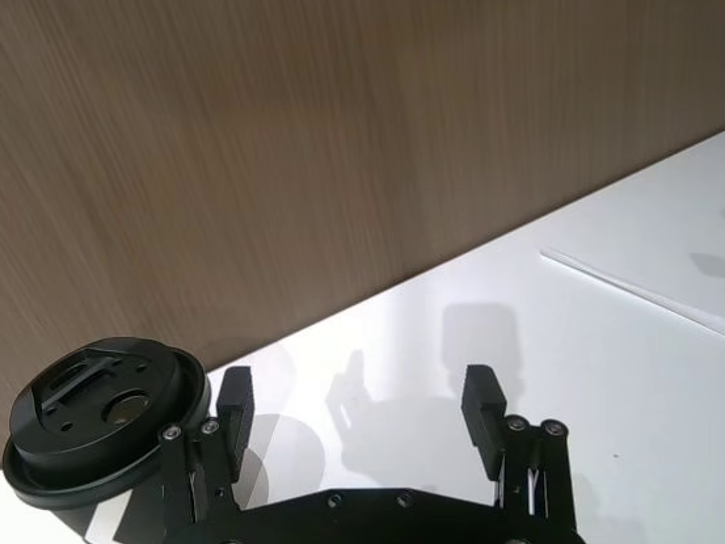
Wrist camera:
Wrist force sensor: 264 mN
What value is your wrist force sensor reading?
264 mN

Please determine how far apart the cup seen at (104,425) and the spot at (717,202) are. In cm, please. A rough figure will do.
52 centimetres

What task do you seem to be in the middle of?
Possibly reaching to pick something up, but it's unclear

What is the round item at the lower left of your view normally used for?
Holding a drink

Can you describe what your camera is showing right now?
My open black gripper is over a white surface beside a brown wood-grain panel, with a cup with a black lid at the lower left and a thin white stick-like object on the right.

